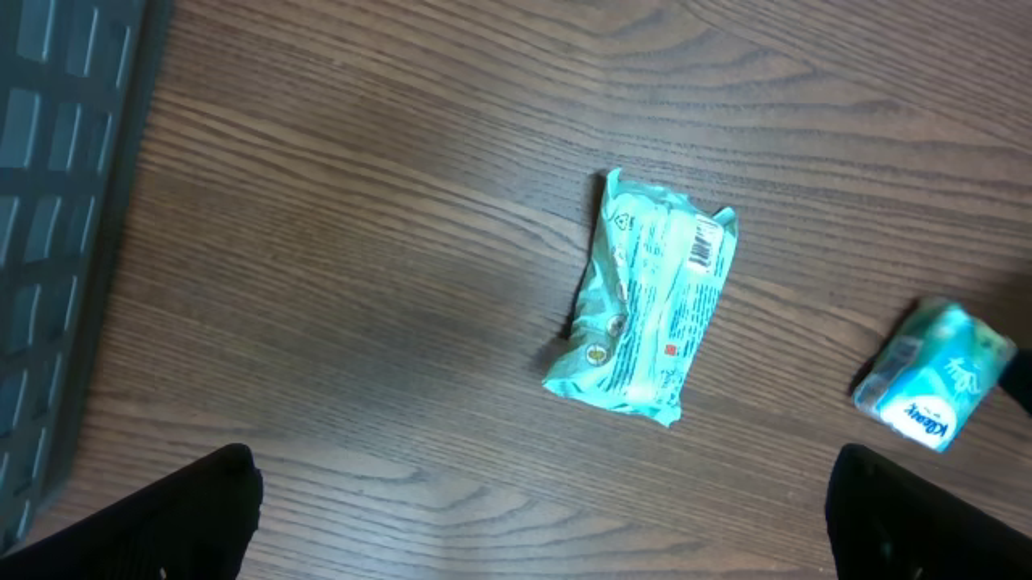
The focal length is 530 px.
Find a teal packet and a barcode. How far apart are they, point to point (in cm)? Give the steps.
Teal packet: at (665, 244), depth ≈ 26.9 cm
Barcode: at (707, 227), depth ≈ 27.4 cm
Offset in the image plane ≈ 2.5 cm
Depth offset = 27.4 - 26.9 = 0.5 cm
Distance = √(offset in the image plane² + depth offset²) = √(2.5² + 0.5²) = 2.5 cm
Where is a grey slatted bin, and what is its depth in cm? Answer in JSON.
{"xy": [81, 45], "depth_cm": 18.9}
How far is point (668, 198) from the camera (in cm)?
27.6
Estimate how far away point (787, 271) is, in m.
0.304
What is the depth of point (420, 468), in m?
0.303
